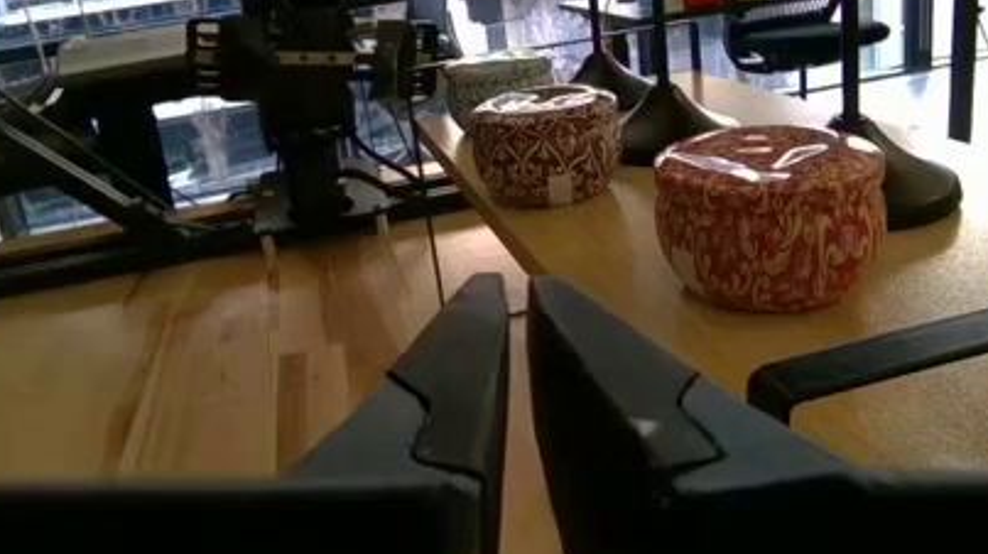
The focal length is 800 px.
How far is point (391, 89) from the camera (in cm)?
57.8
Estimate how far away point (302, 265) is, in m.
0.705
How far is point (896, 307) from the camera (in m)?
0.215
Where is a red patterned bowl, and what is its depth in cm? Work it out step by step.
Location: (771, 219)
Edge pixels: (658, 219), (886, 219)
Apparent size = 886 − 658 = 228 px
Physical size ≈ 6.2 cm
Depth = focal length × physical size ÷ apparent size = 800 × 6.2 ÷ 228 = 21.8 cm
